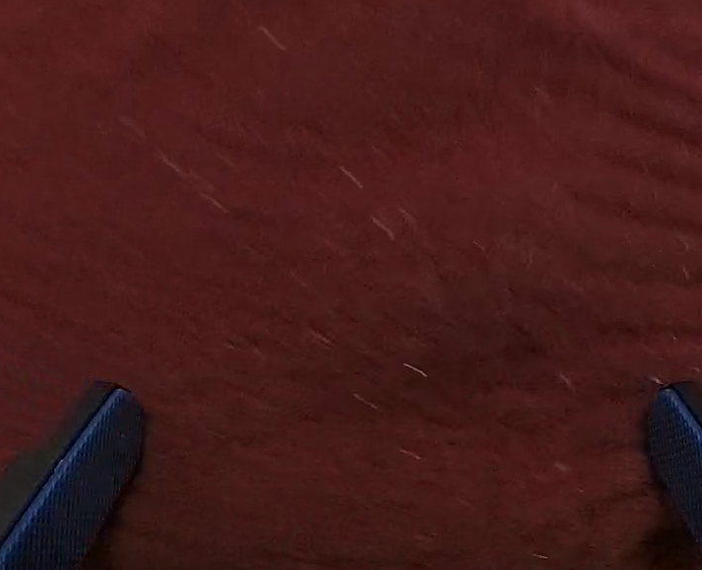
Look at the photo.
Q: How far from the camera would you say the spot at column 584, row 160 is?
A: ~13.5 cm
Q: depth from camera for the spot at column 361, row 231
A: ~13.4 cm
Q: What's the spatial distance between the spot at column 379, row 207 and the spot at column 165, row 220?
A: ~5.0 cm
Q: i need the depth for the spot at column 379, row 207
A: ~13.5 cm
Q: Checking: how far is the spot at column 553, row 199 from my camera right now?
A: ~13.3 cm
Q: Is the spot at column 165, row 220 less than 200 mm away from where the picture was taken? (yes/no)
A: yes
